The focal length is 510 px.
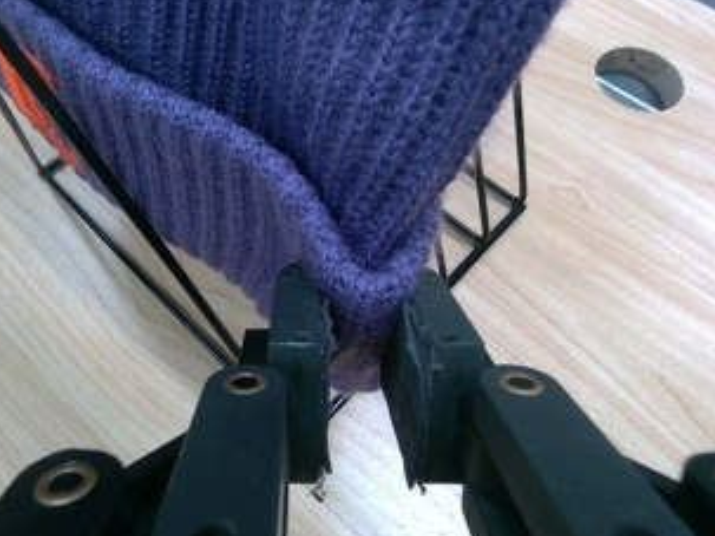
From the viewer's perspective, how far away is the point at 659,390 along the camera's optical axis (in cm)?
23.4

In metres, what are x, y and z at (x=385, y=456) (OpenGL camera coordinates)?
(0.011, -0.077, -0.212)

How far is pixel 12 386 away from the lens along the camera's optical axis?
8.19 inches

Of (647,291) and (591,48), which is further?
(591,48)

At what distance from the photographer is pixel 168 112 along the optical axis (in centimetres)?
9.8

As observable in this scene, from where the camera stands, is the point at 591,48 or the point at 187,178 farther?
the point at 591,48

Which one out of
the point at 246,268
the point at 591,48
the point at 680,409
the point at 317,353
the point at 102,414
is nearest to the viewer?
the point at 317,353

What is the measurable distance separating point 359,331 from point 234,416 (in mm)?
36

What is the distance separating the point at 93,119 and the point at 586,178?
0.24 m

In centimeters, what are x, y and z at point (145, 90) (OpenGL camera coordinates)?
(-4.3, 3.6, -10.1)

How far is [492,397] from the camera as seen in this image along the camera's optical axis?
2.74 inches

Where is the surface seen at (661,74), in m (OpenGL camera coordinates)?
(0.180, 0.116, -0.322)

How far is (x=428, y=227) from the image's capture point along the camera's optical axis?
0.10 meters

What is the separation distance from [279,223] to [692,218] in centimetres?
24.9

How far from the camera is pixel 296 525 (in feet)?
0.65

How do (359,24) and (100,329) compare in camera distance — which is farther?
(100,329)

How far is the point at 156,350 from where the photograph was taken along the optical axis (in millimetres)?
220

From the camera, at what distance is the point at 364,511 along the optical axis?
0.20 metres

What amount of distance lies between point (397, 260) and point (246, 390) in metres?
0.04

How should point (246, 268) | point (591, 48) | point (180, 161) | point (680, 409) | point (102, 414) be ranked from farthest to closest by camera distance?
point (591, 48) > point (680, 409) > point (102, 414) > point (246, 268) > point (180, 161)

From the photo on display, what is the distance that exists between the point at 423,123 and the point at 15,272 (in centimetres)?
22.9

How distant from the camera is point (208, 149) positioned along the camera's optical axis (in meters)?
0.10

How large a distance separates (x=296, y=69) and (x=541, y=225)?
200 mm
